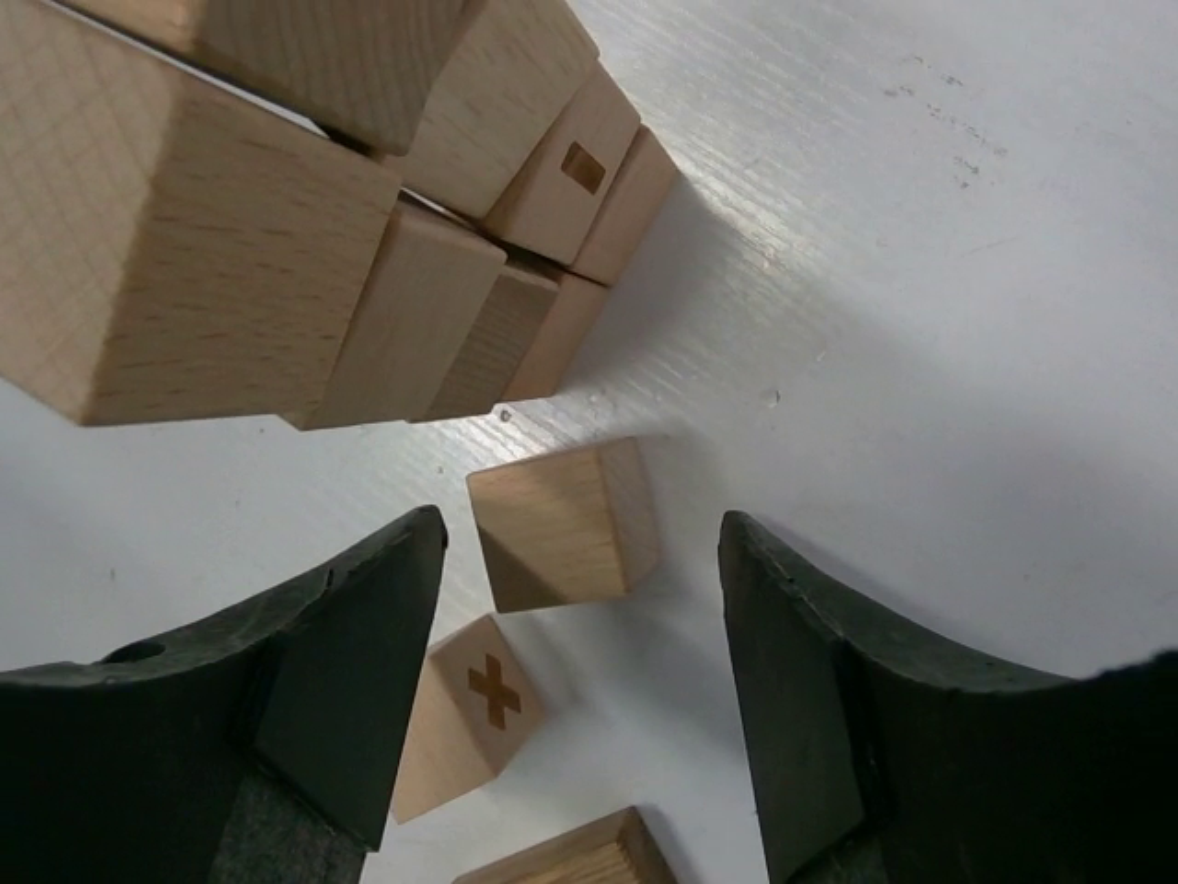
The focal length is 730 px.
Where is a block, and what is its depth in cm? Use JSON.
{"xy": [190, 238], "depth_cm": 5.9}
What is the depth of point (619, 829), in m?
0.168
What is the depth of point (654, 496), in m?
0.168
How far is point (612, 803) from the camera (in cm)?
17.7
